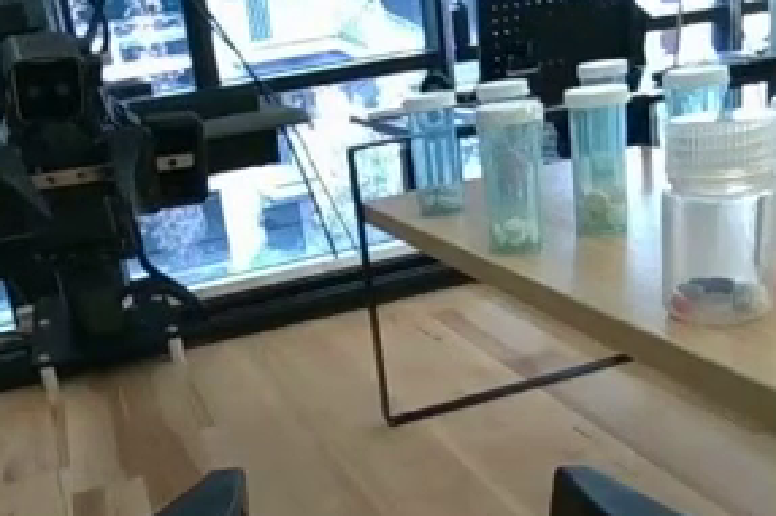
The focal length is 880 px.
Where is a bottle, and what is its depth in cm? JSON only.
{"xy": [720, 201], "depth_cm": 26.7}
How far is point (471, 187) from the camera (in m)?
0.516
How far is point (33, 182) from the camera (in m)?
0.564
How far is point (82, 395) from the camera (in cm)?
70.4
